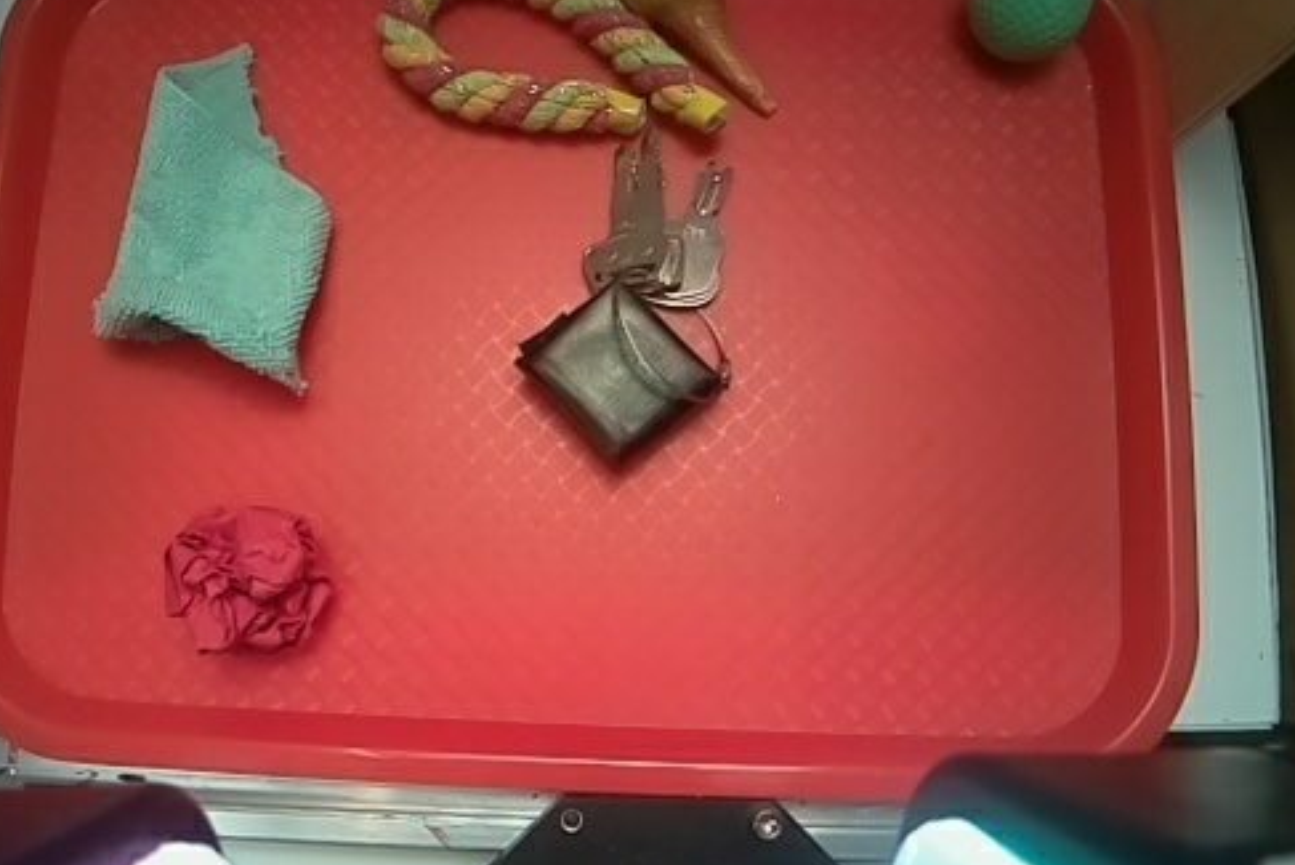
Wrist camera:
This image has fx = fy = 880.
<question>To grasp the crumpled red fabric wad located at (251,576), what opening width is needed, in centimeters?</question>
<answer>~4.8 cm</answer>
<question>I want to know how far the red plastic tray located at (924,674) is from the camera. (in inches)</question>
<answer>~11.3 in</answer>
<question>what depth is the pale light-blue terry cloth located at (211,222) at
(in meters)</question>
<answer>~0.299 m</answer>
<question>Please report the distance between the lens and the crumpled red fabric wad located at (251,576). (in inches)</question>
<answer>~10.2 in</answer>
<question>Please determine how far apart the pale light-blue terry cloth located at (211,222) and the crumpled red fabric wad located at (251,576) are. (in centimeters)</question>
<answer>~13.0 cm</answer>
